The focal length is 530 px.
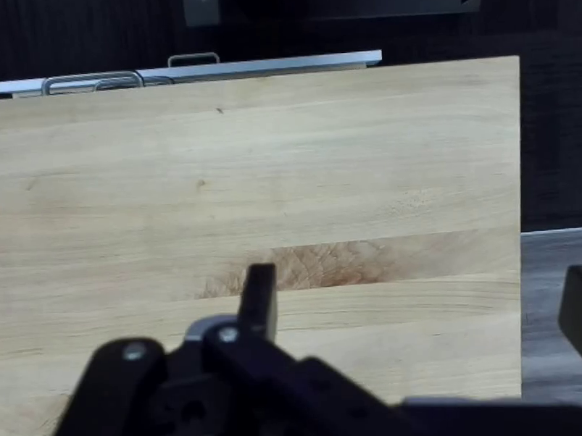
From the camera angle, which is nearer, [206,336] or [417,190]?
[206,336]

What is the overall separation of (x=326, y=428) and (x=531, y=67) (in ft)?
4.617

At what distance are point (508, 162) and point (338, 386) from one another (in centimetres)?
43.2

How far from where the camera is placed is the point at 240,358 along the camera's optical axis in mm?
106

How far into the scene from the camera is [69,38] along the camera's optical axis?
132.1cm

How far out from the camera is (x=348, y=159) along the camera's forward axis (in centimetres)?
47.5

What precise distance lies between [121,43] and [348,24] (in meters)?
0.552

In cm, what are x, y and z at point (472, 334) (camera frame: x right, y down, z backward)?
(17.6, 11.3, -50.3)

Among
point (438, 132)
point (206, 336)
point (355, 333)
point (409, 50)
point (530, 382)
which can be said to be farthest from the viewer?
point (530, 382)

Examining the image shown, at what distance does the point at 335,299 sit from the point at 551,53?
3.616 feet

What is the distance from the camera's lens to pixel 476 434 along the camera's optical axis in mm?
87

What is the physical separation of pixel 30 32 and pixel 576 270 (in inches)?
56.77

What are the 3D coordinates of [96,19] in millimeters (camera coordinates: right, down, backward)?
(-462, -474, -1312)

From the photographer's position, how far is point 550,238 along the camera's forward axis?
54.00 inches

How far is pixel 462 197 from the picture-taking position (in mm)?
478

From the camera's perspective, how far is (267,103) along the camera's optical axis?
18.43 inches

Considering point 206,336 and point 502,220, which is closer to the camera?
point 206,336

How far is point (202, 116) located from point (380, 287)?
22.5 centimetres

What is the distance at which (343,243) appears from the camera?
0.489 metres

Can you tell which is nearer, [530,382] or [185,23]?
[185,23]

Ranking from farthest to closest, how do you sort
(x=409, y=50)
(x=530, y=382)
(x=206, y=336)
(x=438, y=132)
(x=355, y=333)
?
1. (x=530, y=382)
2. (x=409, y=50)
3. (x=355, y=333)
4. (x=438, y=132)
5. (x=206, y=336)

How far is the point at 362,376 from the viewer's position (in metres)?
0.514

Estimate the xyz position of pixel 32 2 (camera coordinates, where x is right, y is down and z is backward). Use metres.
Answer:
(-0.609, -0.510, -1.308)
